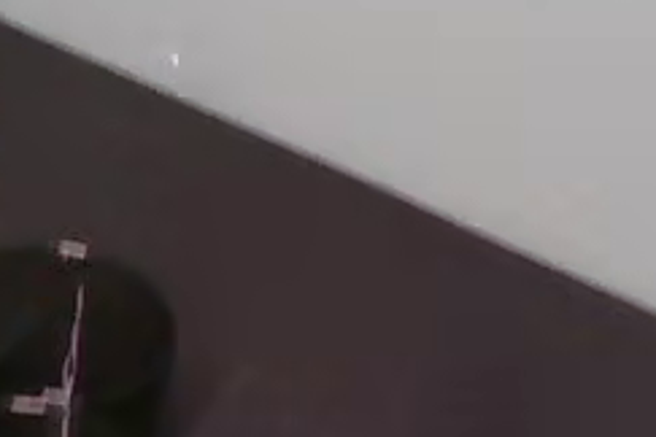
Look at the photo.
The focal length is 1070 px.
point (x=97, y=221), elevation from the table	0 millimeters
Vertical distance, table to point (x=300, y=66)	35 millimeters
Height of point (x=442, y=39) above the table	71 millimeters
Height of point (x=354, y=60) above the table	48 millimeters
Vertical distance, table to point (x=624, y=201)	37 millimeters
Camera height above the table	241 millimeters
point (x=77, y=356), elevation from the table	23 millimeters
